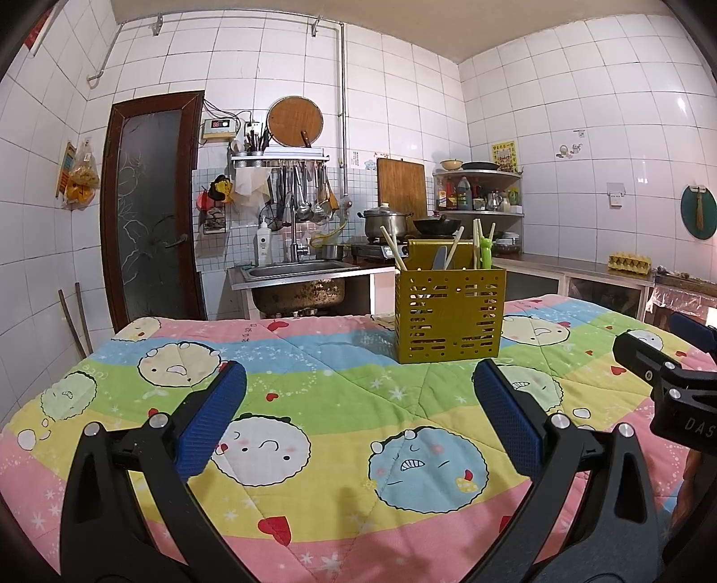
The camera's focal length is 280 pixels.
Question: Range to pixel <555, 255>?
Answer: approximately 1.72 metres

Question: From the camera, how far is pixel <481, 476>?
Answer: approximately 0.16 metres

Question: Relative to the camera, is pixel <192, 214> farther off than pixel <452, 157>? Write 1 for yes and 0 for no.
Answer: 0

Question: i need the depth for pixel <246, 178>
Answer: approximately 1.31 metres

Question: What distance is pixel <339, 297> from the camera at?
Answer: approximately 1.31 metres

Question: Calculate the distance from pixel <481, 476> to pixel <246, 178>.
Answer: approximately 1.52 metres

